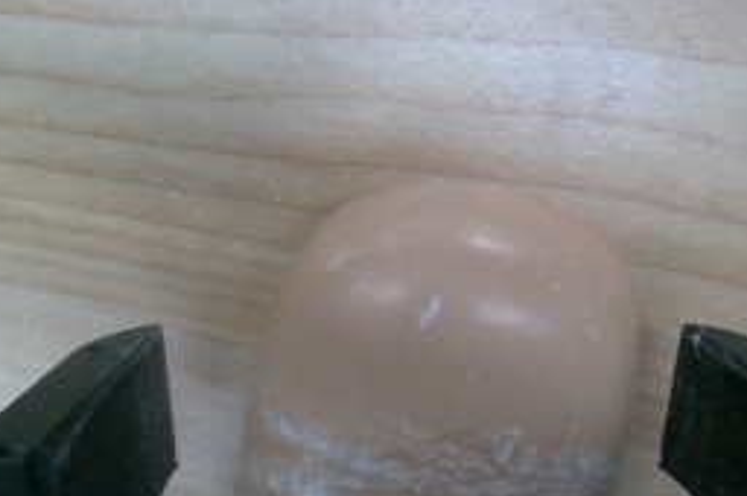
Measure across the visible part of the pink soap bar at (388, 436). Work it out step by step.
True size ≈ 4.6 cm
Endpoints: (249, 414), (612, 472)
Apparent size = sqrt((612 - 249)^2 + (472 - 414)^2) = 368 px
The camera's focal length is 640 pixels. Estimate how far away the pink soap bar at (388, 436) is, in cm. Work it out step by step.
Depth = focal length * true size / apparent size = 640 * 4.6 / 368 = 8.0 cm
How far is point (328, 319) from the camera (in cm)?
7.6
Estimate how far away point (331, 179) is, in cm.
10.4
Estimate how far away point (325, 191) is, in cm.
10.4
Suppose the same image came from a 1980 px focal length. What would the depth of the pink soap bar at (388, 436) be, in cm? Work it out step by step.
Depth = focal length * true size / apparent size = 1980 * 4.6 / 368 = 24.8 cm
